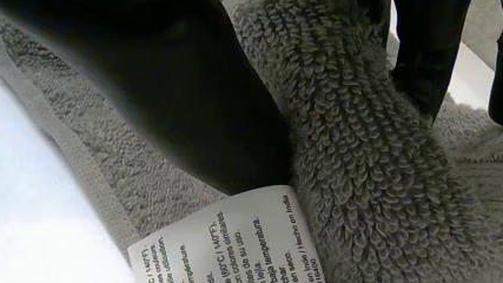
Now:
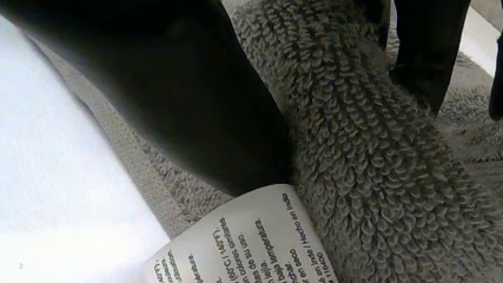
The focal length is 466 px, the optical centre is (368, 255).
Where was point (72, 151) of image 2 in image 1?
[28, 176]
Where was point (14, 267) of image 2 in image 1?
out of view
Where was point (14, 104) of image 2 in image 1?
out of view
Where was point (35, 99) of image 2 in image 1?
out of view
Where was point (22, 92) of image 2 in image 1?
out of view
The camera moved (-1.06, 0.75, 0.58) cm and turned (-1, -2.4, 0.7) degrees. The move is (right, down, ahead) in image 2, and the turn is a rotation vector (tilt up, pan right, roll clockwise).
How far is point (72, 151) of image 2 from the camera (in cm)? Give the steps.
Match in image 1: (28, 176)
Lens distortion: small
With the camera's turn undone = (28, 176) rotated by (1, 2.4, -0.7) degrees = (55, 174)
Parallax in y = 174 − 151 = 23 px
Pixels from centre = 174 − 255 = -81 px
Depth = (focal length × move down − pixels from centre × move ahead) ÷ parallax = (466 × 0.75 − (-81) × 0.58) ÷ 23 = (349.5 − (-46.98)) ÷ 23 = 396.48 ÷ 23 = 17.2 cm
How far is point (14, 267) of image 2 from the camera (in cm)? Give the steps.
Match in image 1: out of view, so can't triangulate
Depth by eye ≈ 13.8 cm
